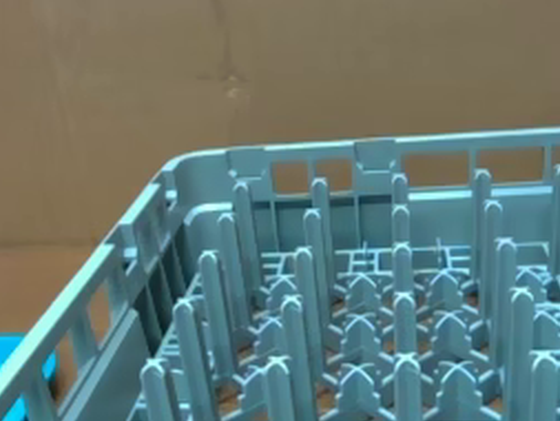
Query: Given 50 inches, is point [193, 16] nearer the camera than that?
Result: Yes
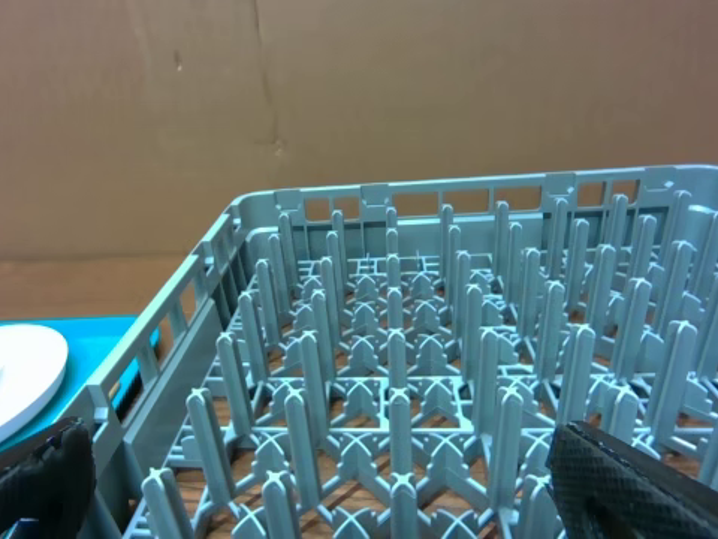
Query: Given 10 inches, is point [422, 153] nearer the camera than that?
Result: No
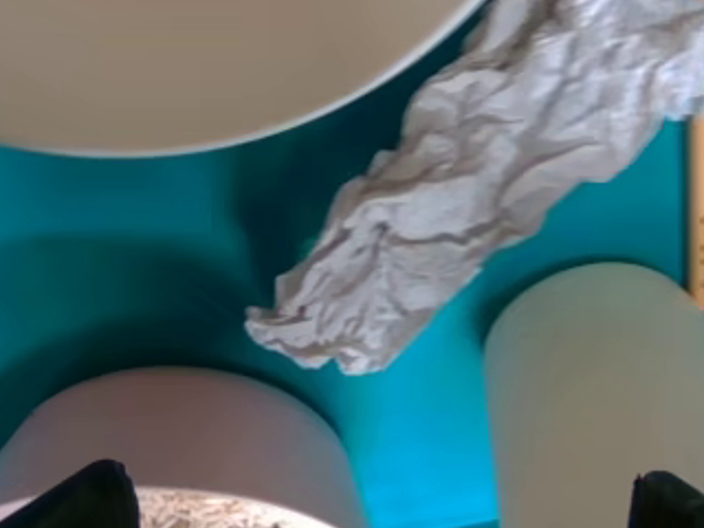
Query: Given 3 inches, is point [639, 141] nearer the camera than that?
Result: No
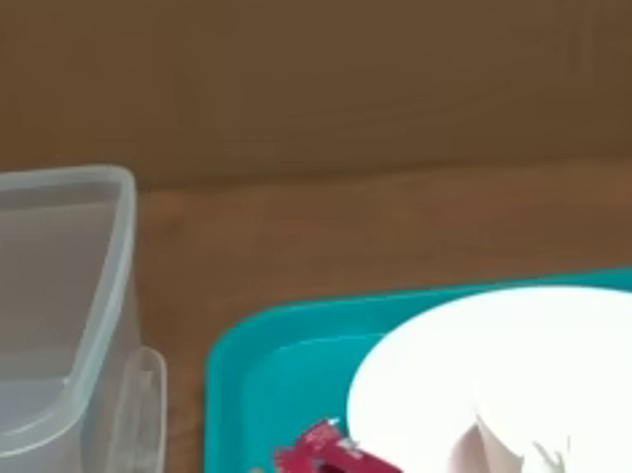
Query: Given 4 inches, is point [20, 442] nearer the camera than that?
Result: No
